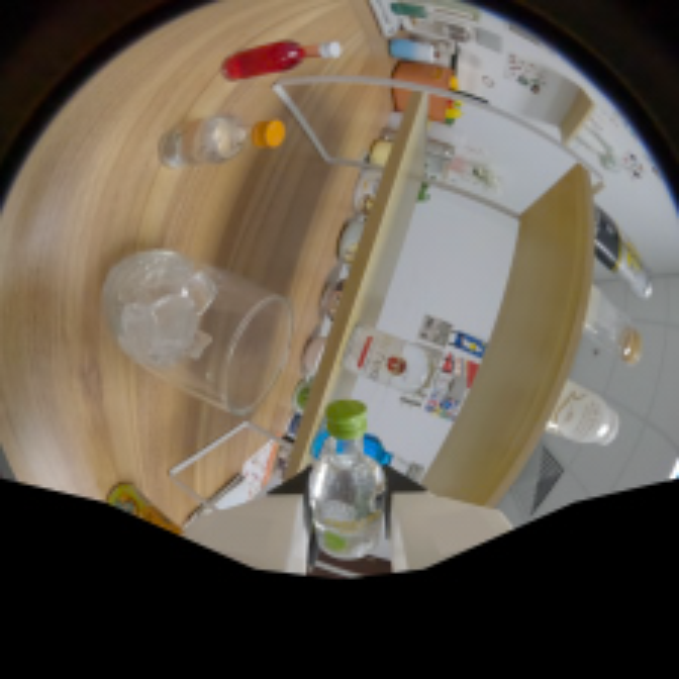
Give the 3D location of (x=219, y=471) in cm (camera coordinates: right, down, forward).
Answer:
(-21.3, 23.1, 39.5)

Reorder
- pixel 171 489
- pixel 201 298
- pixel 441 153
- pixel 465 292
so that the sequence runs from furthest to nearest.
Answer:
pixel 465 292, pixel 441 153, pixel 171 489, pixel 201 298

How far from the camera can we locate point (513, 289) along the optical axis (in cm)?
28.2

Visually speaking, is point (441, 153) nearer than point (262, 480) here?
Yes

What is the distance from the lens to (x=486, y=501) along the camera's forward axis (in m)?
0.165

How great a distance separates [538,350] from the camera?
0.607 feet

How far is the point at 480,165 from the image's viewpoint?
1.035m

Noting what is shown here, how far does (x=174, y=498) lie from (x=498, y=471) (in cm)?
39.9

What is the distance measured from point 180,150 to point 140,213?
56 mm

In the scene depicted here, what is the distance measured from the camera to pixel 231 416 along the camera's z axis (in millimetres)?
387

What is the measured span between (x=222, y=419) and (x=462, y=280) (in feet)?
6.251

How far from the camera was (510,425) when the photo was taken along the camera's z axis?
7.39 inches

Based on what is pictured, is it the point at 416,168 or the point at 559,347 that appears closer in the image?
the point at 559,347

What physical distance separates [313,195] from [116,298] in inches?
13.76

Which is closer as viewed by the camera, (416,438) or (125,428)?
(125,428)

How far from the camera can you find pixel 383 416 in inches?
81.92

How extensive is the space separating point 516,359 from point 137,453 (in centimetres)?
40.3

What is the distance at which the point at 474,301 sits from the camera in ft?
5.915

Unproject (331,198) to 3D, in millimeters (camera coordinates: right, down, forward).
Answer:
(-14, -266, 443)

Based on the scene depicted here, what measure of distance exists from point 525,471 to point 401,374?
8.388 ft

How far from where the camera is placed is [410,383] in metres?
0.187

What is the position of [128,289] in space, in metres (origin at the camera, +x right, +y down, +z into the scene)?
(-0.114, -0.028, 0.107)

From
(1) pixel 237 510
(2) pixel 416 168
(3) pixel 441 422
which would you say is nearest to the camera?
(1) pixel 237 510
